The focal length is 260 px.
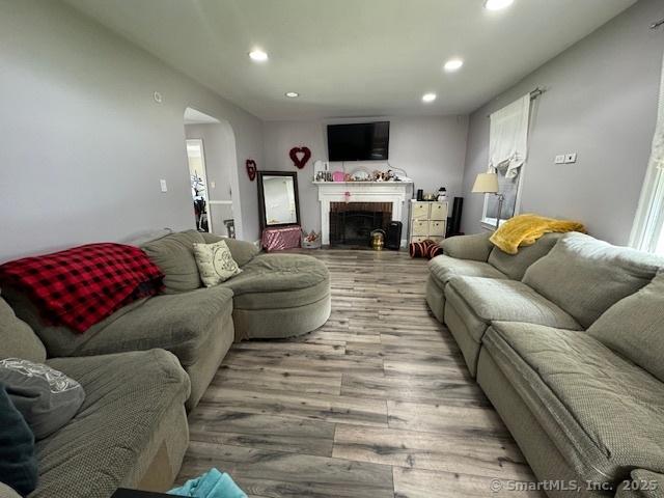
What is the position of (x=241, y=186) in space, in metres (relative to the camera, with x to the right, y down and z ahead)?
(-1.47, -1.02, 4.30)

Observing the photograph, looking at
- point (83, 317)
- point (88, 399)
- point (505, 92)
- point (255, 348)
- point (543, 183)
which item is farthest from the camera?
point (505, 92)

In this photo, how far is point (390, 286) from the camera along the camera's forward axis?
11.0 ft

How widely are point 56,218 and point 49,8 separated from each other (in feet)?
4.22

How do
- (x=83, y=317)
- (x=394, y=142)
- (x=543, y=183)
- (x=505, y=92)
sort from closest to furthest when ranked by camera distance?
(x=83, y=317) → (x=543, y=183) → (x=505, y=92) → (x=394, y=142)

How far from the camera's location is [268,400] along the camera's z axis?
1.61 m

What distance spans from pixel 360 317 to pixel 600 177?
2260 millimetres

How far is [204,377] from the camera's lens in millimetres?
1610

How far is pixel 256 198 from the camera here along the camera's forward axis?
498cm

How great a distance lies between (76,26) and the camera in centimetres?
179

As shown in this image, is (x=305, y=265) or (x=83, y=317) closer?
(x=83, y=317)

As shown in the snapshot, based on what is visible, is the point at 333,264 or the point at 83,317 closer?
the point at 83,317

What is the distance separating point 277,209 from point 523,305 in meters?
4.37

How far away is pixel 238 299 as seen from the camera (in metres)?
2.12

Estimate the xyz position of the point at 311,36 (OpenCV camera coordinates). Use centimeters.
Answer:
(-16, -172, 215)

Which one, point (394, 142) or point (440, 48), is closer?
point (440, 48)

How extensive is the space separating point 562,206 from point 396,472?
8.76ft

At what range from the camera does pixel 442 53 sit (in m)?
2.44

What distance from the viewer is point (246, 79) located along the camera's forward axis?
119 inches

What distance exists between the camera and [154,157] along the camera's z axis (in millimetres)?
2473

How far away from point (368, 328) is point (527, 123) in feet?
9.31

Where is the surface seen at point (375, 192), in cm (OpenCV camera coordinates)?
(83, -109, 511)

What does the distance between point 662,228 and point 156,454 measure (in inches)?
119
